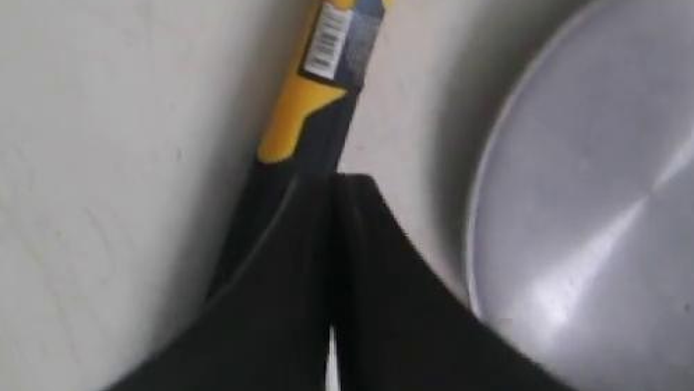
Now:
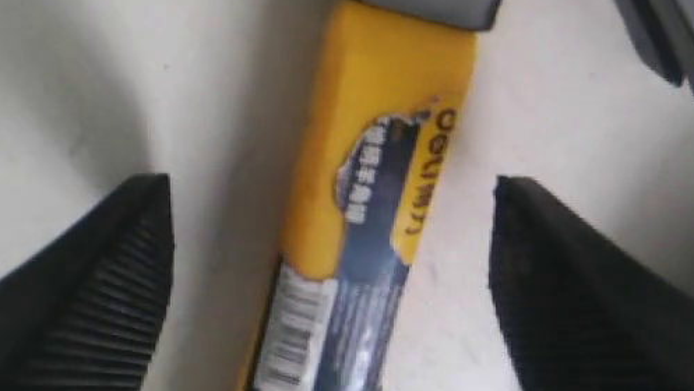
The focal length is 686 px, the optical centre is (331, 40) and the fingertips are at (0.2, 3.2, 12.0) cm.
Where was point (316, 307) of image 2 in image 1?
[341, 24]
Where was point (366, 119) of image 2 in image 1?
out of view
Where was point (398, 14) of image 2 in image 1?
out of view
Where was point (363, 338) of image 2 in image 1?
[362, 45]
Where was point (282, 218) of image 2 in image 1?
out of view
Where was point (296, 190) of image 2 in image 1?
out of view
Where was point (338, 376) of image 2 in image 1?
[348, 63]
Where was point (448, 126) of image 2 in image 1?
out of view
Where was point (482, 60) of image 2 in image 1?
out of view
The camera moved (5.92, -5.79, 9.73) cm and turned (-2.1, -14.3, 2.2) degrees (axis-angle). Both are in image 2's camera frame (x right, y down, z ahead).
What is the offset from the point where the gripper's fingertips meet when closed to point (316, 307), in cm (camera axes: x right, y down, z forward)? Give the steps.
In image 1: (341, 24)
Lens distortion: small
With the camera's turn undone = (341, 24) rotated by (2.1, 14.3, -2.2) degrees = (516, -6)
Disparity in y = -6 - 307 = -313 px
Pixels from centre = -6 - 40 = -46 px
Depth = (focal length * move down - pixels from centre * move ahead) / disparity = (686 * (-5.79) - (-46) * 9.73) / (-313) = (-3971.94 - (-447.58)) / (-313) = -3524.36 / (-313) = 11.3 cm
Right of the camera = (x - centre x) * depth / focal length = (316 - 331) * 11.3 / 686 = -0.2 cm
Down from the camera = (y - centre y) * depth / focal length = (307 - 40) * 11.3 / 686 = 4.4 cm
From the fingertips = (right, down, depth) - fingertips = (-0.2, 4.4, 11.3) - (0.2, 3.2, 12.0) = (-0.4, 1.2, -0.7) cm
Is that point where the fingertips would close? yes
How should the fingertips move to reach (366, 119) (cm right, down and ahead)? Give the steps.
In image 1: out of view, so can't triangulate
Depth by eye ~ 10.7 cm
Right of the camera = (x - centre x) * depth / focal length = (366 - 331) * 10.7 / 686 = 0.5 cm
Down from the camera = (y - centre y) * depth / focal length = (119 - 40) * 10.7 / 686 = 1.2 cm
From the fingertips = (right, down, depth) - fingertips = (0.5, 1.2, 10.7) - (0.2, 3.2, 12.0) = (0.3, -2.0, -1.3) cm
Is that point where the fingertips would close? no
